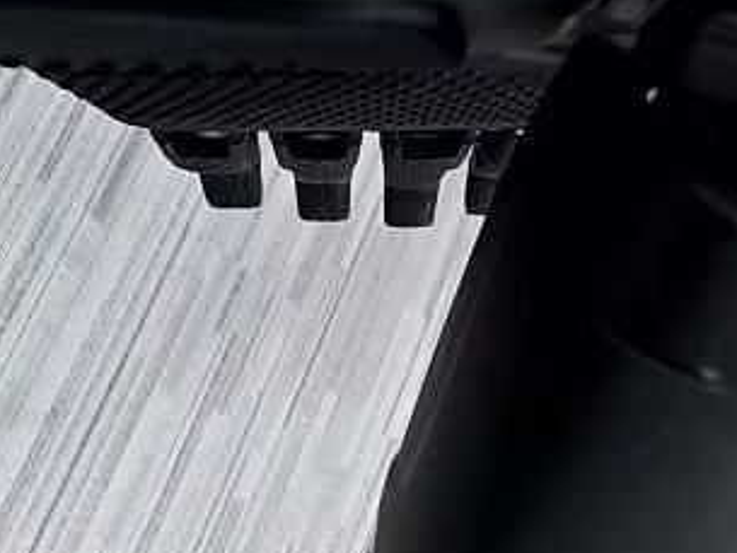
Kindly provide the distance between the surface at (716, 276) and the surface at (129, 194). In centimetres, please. Return JSON. -> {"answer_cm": 81.5}
Quick sanity check: the surface at (455, 532) more than 10 centimeters out from the camera? Return JSON. -> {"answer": false}
what is distance of the surface at (281, 532) to the camera
In centimetres, please. Return JSON. -> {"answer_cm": 118.7}
Q: distance between the surface at (455, 532) and the surface at (351, 414) in centimetres? Return JSON. -> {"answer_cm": 123.6}
Could you work out the distance between the surface at (322, 51) and the surface at (281, 532) in centimetres? Return JSON. -> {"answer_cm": 121.3}
What's the z-distance of the surface at (322, 51) from the camera in centimetres? Return JSON. -> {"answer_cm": 6.3}
